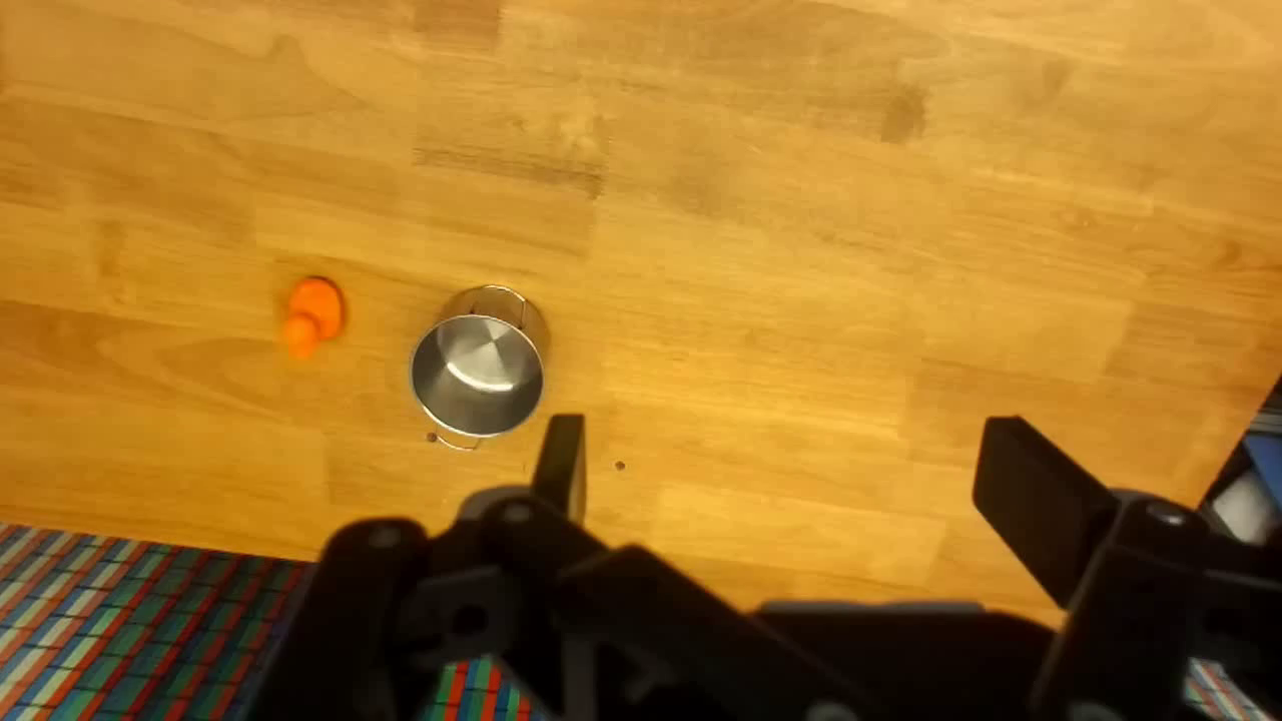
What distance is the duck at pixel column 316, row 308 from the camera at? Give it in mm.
approx. 532 millimeters
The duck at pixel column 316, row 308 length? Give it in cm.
approx. 6.0 centimeters
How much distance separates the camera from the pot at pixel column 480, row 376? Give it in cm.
approx. 58.5 centimeters
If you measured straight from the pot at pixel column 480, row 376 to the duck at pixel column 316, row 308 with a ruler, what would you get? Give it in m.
approx. 0.128 meters
